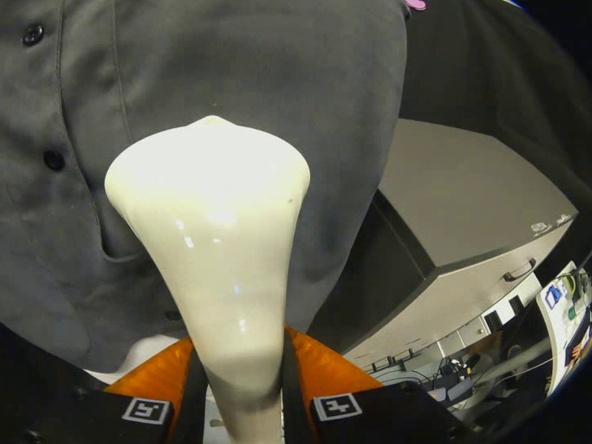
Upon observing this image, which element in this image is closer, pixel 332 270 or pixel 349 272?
pixel 332 270

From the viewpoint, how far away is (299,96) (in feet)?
0.461

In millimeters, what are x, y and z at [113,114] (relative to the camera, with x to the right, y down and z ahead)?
(-95, -69, 108)

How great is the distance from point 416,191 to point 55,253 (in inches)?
12.67

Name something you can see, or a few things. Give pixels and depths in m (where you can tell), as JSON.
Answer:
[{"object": "cream-white garment steamer", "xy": [216, 248], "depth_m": 0.108}, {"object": "grey cabinet", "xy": [472, 191]}, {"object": "hanging grey shirt", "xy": [236, 45], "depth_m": 0.110}]

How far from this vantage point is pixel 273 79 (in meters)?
0.130

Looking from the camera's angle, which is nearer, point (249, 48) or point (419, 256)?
point (249, 48)

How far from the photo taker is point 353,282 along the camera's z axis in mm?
277

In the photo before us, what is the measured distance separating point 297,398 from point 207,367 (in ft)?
0.163

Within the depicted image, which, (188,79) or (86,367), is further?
(86,367)

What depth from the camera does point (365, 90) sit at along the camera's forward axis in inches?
5.73

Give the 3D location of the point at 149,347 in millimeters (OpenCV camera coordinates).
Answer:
(-171, 179, 253)

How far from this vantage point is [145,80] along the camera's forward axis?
104mm

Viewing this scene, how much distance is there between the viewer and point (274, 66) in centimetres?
12.5

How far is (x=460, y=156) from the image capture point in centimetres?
34.4

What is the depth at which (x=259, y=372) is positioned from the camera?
0.103m

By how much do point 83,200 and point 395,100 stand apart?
0.215 metres

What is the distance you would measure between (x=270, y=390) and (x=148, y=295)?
0.149 metres
